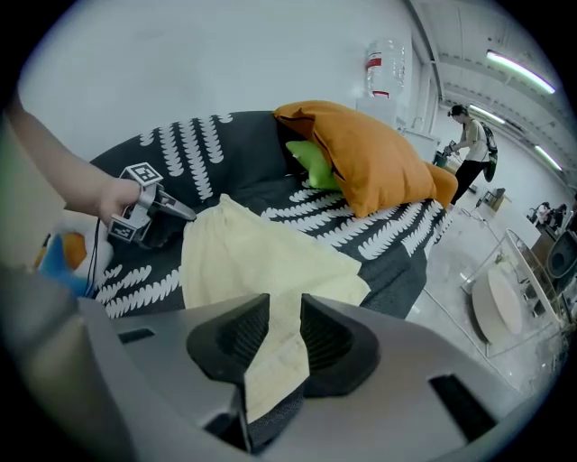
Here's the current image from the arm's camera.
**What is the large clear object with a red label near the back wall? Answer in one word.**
Bottle

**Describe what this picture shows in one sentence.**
A hand-held gripper and a second one held by a person's hand are at a pale yellow cloth on a dark sofa with white leaf patterns, with cushions on it and a person standing in the bright room behind.

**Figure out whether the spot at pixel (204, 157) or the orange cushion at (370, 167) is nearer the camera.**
orange cushion at (370, 167)

